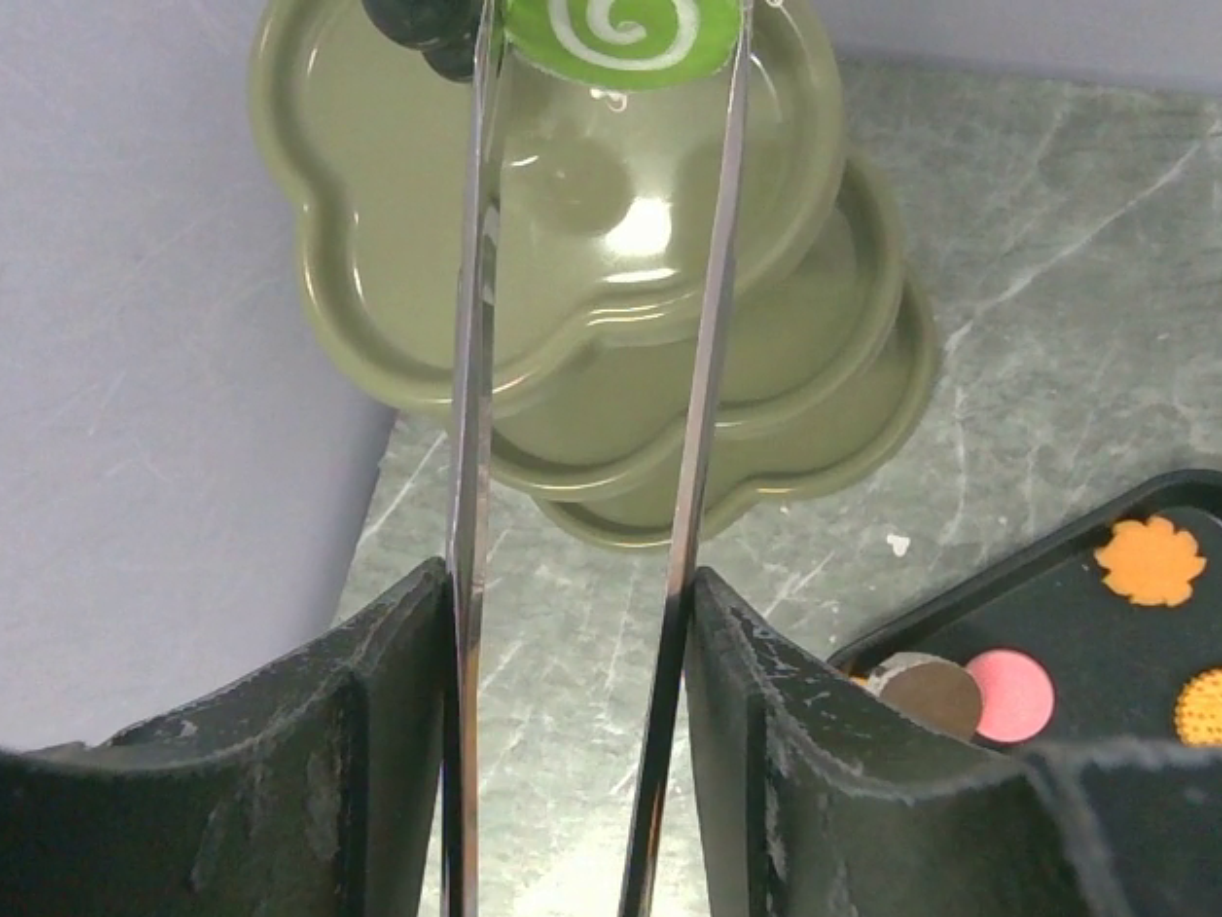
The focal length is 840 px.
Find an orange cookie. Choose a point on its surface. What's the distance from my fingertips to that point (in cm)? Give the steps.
Where the fingertips would meet: pixel (574, 571), depth ≈ 14.9 cm
Orange cookie: pixel (1152, 559), depth ≈ 39.8 cm
Forward = object depth − fingertip depth = 39.8 − 14.9 = 24.9 cm
Right of the fingertips ≈ 26.6 cm
Down from the fingertips ≈ 2.4 cm
Straight-line distance = √(forward² + right² + down²) = √(24.9² + 26.6² + 2.4²) = 36.5 cm
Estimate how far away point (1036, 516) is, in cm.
43.0
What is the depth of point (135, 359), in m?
0.397
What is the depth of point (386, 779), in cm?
9.8
